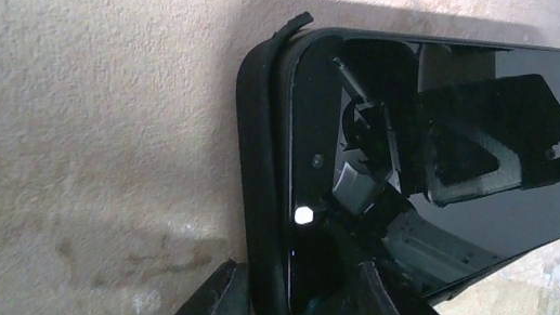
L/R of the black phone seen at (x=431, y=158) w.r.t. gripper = right
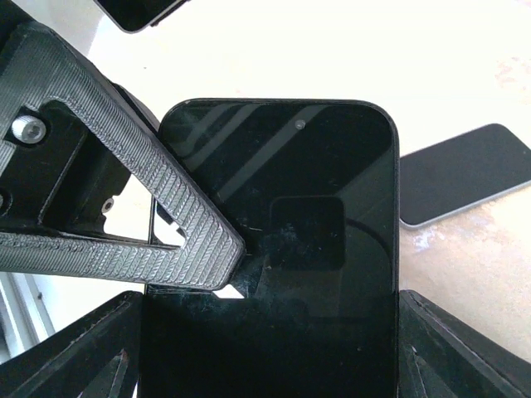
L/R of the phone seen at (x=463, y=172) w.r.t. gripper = right
